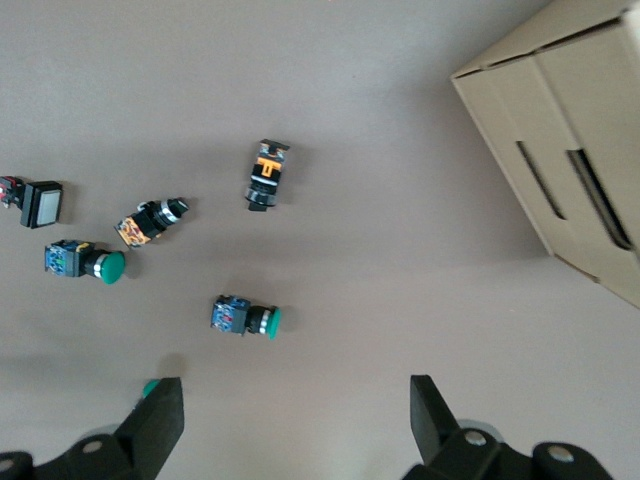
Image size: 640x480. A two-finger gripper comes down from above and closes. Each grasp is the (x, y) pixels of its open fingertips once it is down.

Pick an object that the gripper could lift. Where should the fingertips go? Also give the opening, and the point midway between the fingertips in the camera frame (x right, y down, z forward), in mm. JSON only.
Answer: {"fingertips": [[245, 171], [289, 182]], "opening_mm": 51, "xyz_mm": [-60, -71, 427]}

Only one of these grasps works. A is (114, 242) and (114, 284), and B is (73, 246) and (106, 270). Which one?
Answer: A

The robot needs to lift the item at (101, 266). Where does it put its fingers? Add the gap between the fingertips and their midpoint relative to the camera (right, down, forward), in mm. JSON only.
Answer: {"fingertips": [[90, 278], [91, 235]], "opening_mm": 56, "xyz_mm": [-277, 19, 459]}

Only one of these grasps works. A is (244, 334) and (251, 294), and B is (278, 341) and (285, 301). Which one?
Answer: A

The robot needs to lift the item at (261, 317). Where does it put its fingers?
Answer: [[221, 337], [260, 289]]

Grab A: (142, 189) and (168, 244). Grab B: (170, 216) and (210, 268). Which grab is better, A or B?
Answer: A

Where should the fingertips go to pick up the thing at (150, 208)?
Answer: [[138, 195], [172, 236]]

